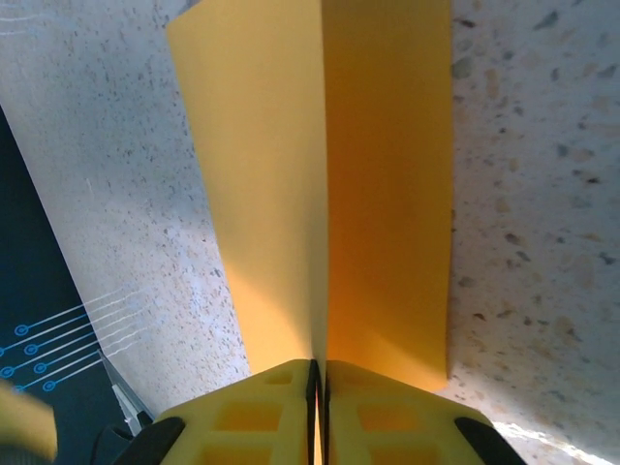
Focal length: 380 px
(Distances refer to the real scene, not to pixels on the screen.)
the spot at (70, 144)–the spot at (212, 152) distance: 233 mm
the spot at (475, 107)–the spot at (537, 236) distance: 26 mm
the spot at (319, 76)–the spot at (376, 44) distance: 15 mm
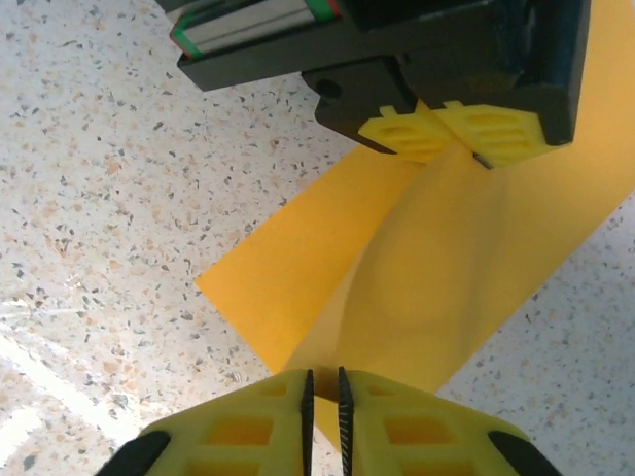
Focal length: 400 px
the spot at (291, 261)–the spot at (136, 21) distance: 119 mm
the spot at (256, 150)–the spot at (270, 352) distance: 82 mm
the spot at (35, 74)–the spot at (570, 308) distance: 248 mm
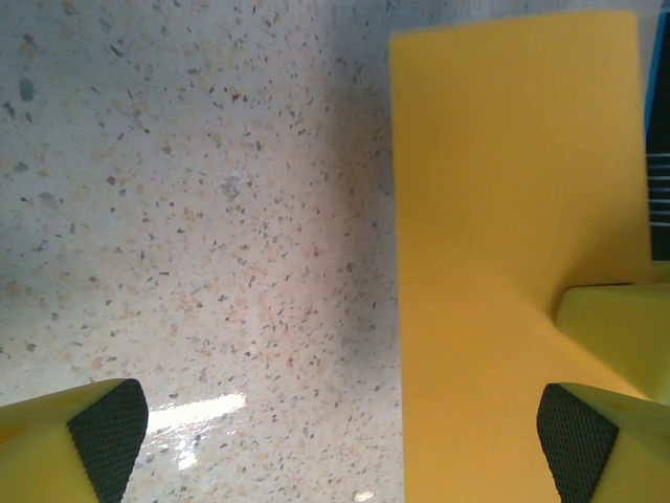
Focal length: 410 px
the spot at (501, 148)–the spot at (248, 125) distance: 91 mm
the spot at (622, 412)–the spot at (570, 144) distance: 97 mm
the spot at (289, 323)–the spot at (394, 226) distance: 79 mm
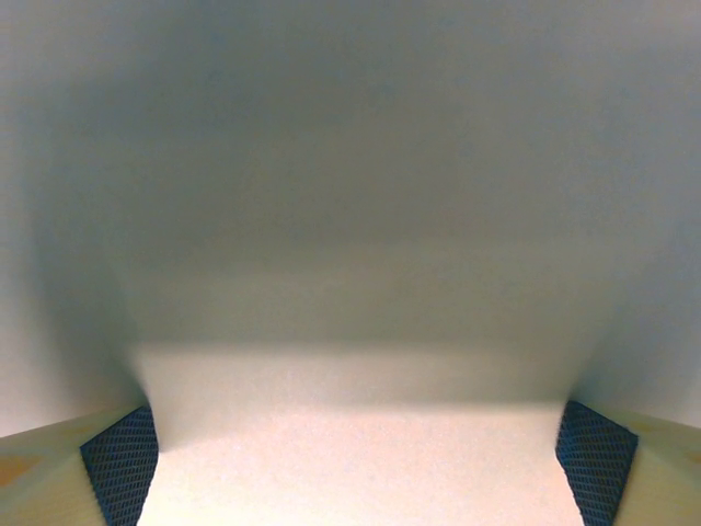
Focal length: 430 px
the spot at (275, 230)–the spot at (658, 320) distance: 76 mm
the spot at (37, 369)–the spot at (323, 18) distance: 88 mm
the spot at (323, 328)–the spot at (78, 69) distance: 60 mm
